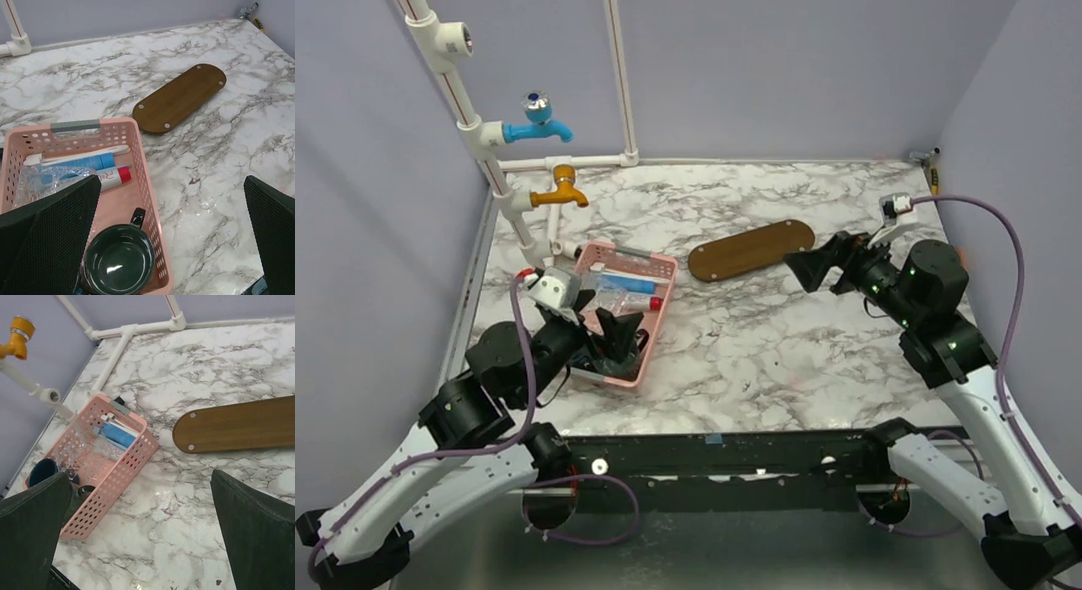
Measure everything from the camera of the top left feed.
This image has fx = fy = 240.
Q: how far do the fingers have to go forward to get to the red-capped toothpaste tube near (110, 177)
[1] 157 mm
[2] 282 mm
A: 1
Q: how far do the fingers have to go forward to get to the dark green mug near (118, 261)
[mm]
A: 8 mm
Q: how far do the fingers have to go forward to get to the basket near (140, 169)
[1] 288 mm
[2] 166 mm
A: 2
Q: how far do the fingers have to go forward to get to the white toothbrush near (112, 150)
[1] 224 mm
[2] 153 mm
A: 1
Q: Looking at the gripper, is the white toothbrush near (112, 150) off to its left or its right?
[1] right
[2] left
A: 2
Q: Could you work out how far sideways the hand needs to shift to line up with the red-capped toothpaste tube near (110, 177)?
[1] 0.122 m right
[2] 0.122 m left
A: 2
